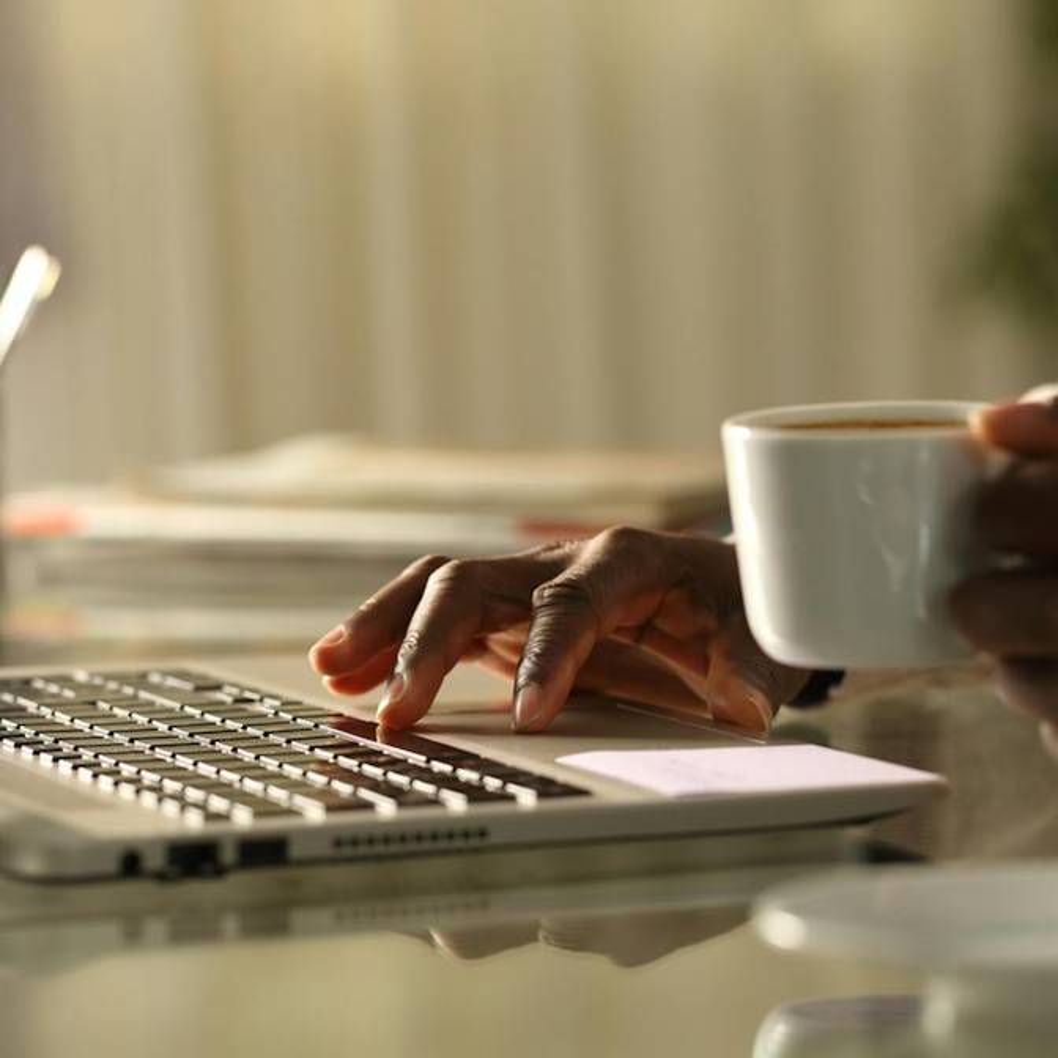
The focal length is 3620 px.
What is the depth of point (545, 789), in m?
0.967
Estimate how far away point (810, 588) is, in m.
0.951
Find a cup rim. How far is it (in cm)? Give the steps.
Location: (854, 410)
Edge pixels: (721, 425), (986, 406)
Size in the image = sqrt((986 - 721)**2 + (425 - 406)**2) = 266 px
Real size ~ 7.2 cm
Depth = focal length * real size / size in the image = 3620 * 7.2 / 266 = 98.0 cm
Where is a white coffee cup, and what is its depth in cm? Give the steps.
Location: (855, 528)
Edge pixels: (855, 405), (855, 666)
Size in the image = 666 - 405 = 261 px
Real size ~ 6.8 cm
Depth = focal length * real size / size in the image = 3620 * 6.8 / 261 = 94.3 cm
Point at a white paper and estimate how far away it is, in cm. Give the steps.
Location: (745, 770)
Edge pixels: (559, 761), (937, 776)
Size in the image = sqrt((937 - 559)**2 + (776 - 761)**2) = 378 px
Real size ~ 10.4 cm
Depth = focal length * real size / size in the image = 3620 * 10.4 / 378 = 99.6 cm
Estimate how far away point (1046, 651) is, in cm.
94.6
